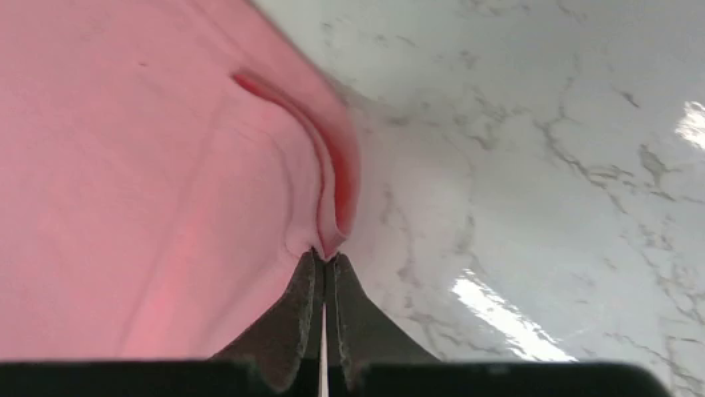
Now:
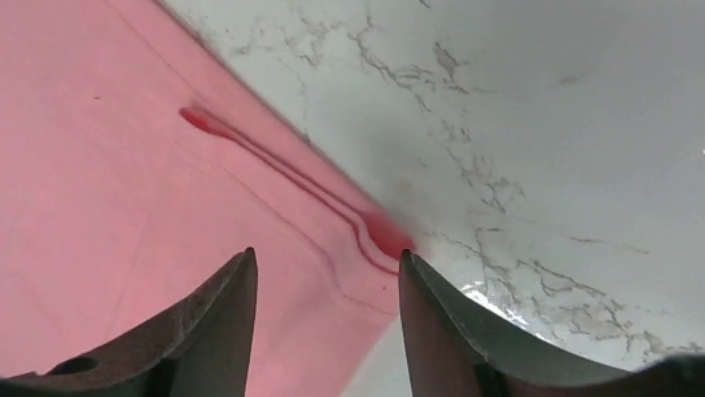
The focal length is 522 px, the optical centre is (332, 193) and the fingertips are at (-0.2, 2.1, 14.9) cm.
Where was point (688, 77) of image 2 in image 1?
out of view
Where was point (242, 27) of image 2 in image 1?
[400, 97]
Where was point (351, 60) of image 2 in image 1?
[535, 149]
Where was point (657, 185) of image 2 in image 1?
out of view
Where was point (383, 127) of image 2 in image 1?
[567, 221]
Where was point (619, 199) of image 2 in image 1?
out of view
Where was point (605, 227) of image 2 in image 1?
out of view
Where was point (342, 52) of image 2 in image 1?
[524, 140]
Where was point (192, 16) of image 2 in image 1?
[334, 74]
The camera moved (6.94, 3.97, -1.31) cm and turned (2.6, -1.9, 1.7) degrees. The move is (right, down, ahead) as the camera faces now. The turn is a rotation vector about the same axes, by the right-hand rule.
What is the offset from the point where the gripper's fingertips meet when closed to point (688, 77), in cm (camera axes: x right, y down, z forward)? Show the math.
In image 1: out of view, so can't triangulate
Estimated depth ≈ 14.2 cm
Right of the camera = (x - centre x) * depth / focal length = (688 - 332) * 14.2 / 522 = 9.7 cm
Down from the camera = (y - centre y) * depth / focal length = (77 - 193) * 14.2 / 522 = -3.2 cm
From the fingertips = (right, down, depth) - fingertips = (9.7, -3.2, 14.2) - (-0.2, 2.1, 14.9) = (9.9, -5.3, -0.7) cm
Between the fingers? no
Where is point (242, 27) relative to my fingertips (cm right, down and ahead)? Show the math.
In image 1: (400, 97)
Lens distortion: small
Without the rotation = (400, 97) rotated by (-2.6, 1.9, -1.7) degrees = (415, 119)
Shift in x = 415 - 242 = 173 px
Pixels from centre = 415 - 332 = 83 px
Depth = (focal length * move right - pixels from centre * move ahead) / shift = (522 * 6.94 - 83 * (-1.31)) / 173 = (3622.68 - (-108.73)) / 173 = 3731.41 / 173 = 21.6 cm
Right of the camera = (x - centre x) * depth / focal length = (242 - 332) * 21.6 / 522 = -3.7 cm
Down from the camera = (y - centre y) * depth / focal length = (27 - 193) * 21.6 / 522 = -6.9 cm
From the fingertips = (right, down, depth) - fingertips = (-3.7, -6.9, 21.6) - (-0.2, 2.1, 14.9) = (-3.5, -9.0, 6.7) cm
Between the fingers? no
